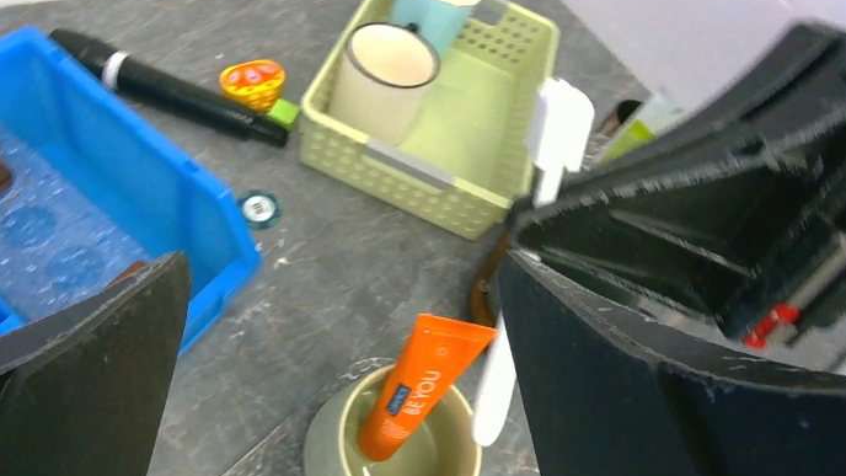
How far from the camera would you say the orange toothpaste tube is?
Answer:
0.293 m
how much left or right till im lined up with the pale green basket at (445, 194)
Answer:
right 0.087 m
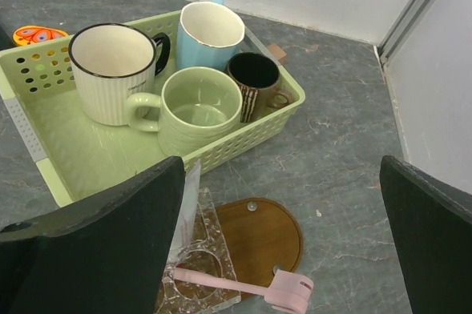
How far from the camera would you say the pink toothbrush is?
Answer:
0.216 m
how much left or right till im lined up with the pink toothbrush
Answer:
right 0.003 m
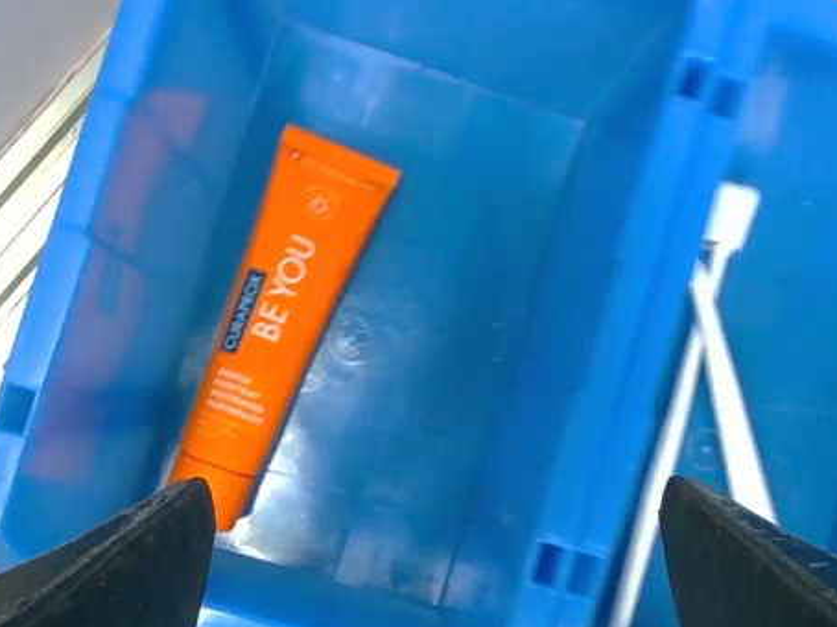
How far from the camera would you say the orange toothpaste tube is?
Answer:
0.297 m
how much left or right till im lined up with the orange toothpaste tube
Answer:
left 0.039 m
